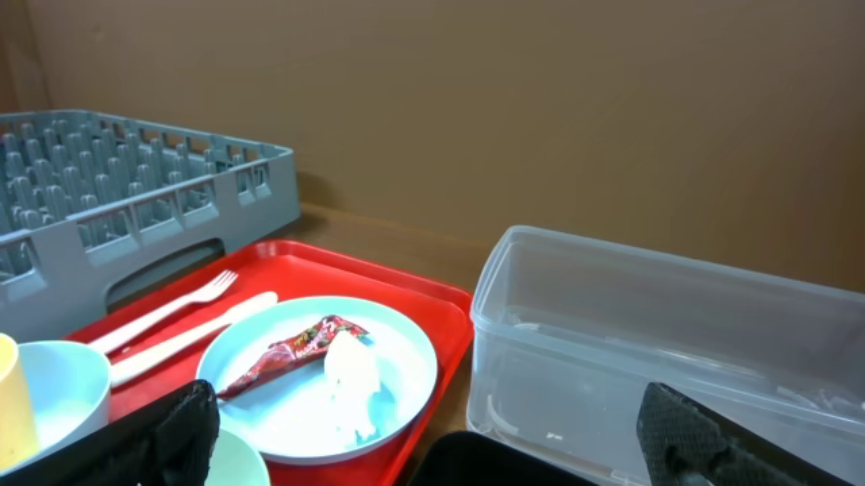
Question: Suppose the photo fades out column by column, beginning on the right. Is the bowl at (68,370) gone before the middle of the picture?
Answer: no

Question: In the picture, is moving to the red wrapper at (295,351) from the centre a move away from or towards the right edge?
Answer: away from

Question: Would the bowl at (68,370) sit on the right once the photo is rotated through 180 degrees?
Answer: yes

